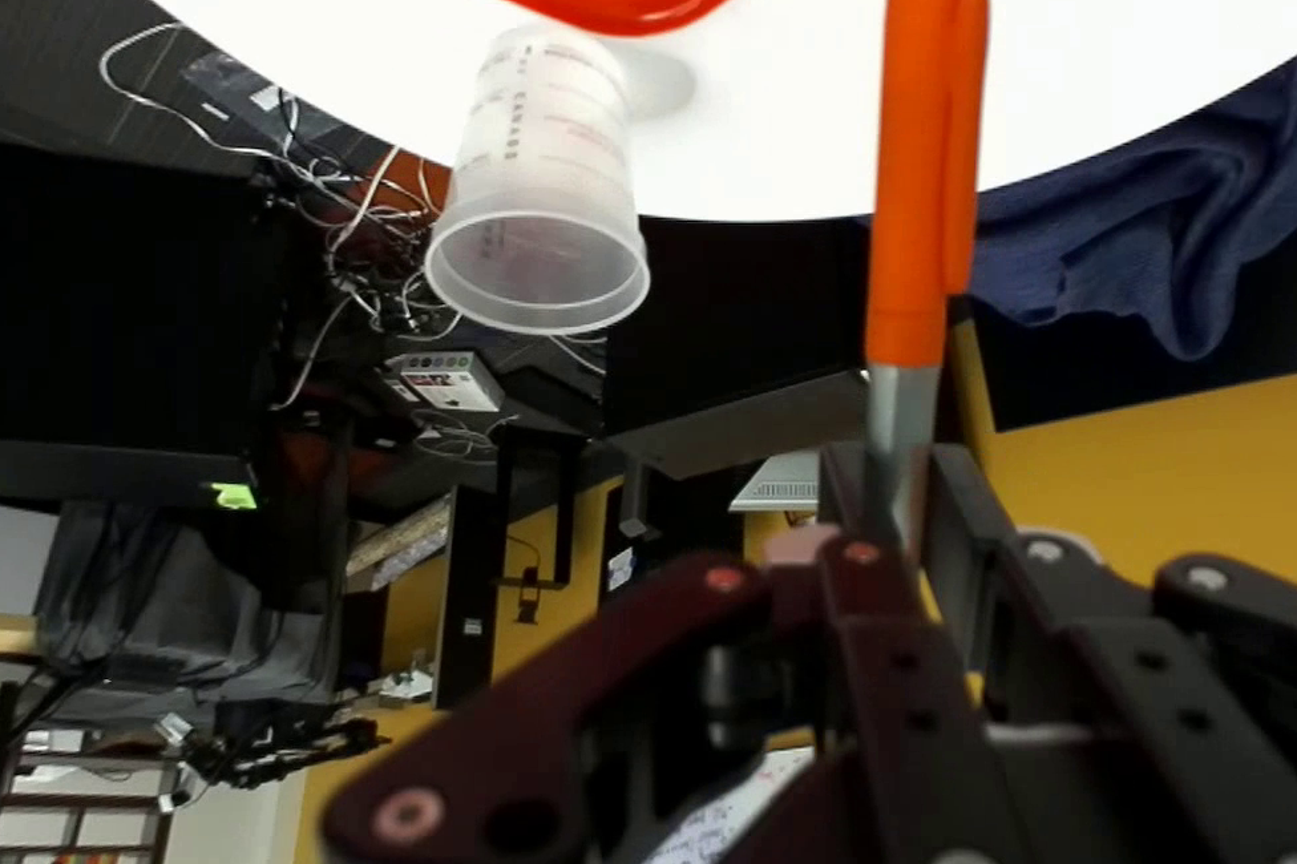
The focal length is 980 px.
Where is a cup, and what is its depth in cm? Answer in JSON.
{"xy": [542, 174], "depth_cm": 37.0}
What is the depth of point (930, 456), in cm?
16.0
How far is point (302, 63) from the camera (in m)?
0.429
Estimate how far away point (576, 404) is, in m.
2.506
